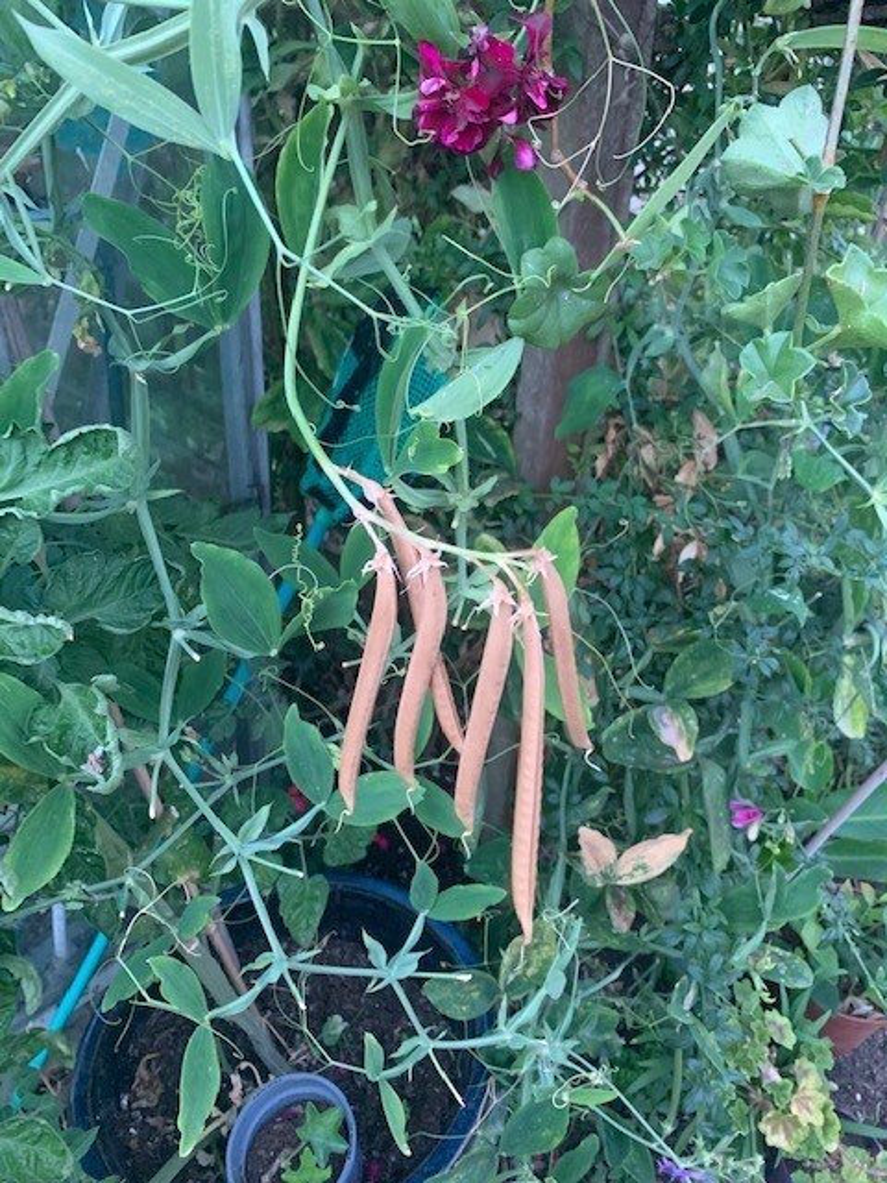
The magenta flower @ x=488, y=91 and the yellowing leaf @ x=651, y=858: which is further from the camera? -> The yellowing leaf
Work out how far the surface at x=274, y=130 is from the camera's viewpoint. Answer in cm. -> Approximately 57.6 cm
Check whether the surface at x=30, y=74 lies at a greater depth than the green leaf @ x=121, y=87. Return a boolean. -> True
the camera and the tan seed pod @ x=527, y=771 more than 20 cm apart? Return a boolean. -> True
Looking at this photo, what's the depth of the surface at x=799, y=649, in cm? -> Approximately 53.1 cm
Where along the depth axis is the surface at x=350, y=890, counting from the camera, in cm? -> Approximately 62.6 cm
